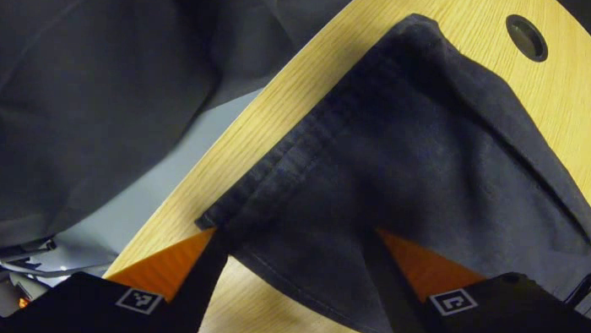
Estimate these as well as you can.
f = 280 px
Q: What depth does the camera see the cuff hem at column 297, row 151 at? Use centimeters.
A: Depth: 17.5 cm.
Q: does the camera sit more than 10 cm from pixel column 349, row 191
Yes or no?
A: Yes.
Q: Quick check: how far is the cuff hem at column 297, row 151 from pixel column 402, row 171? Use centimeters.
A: Roughly 7.4 cm.
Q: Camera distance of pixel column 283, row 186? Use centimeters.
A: Depth: 17.5 cm.
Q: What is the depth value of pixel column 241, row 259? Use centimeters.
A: That's 17.3 cm.
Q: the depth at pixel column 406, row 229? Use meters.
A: Depth: 0.176 m.
